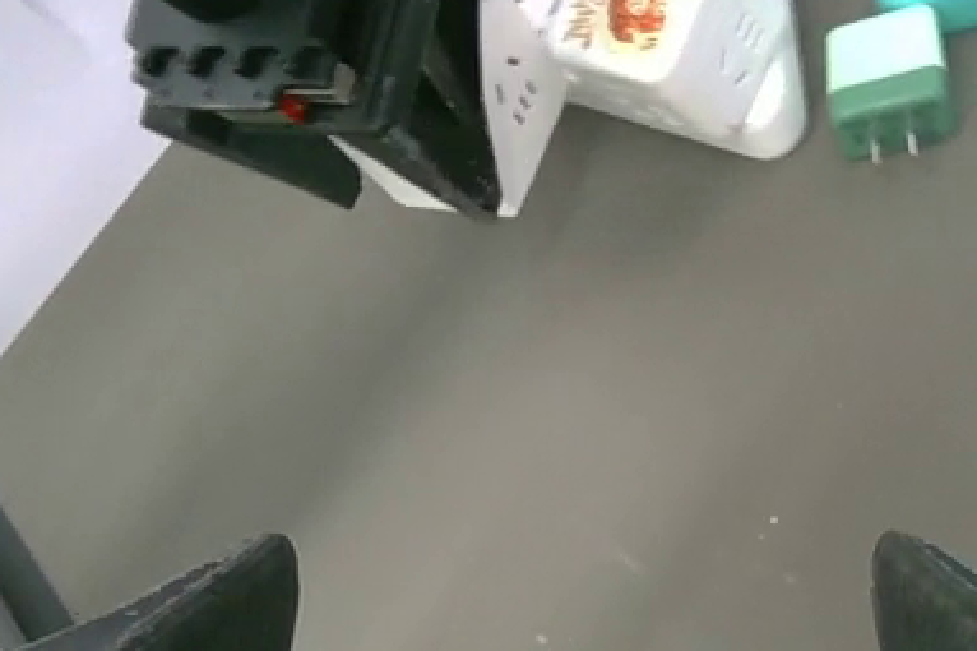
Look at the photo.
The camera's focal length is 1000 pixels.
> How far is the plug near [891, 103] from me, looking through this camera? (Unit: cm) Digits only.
35.2
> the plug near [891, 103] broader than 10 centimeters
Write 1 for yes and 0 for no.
0
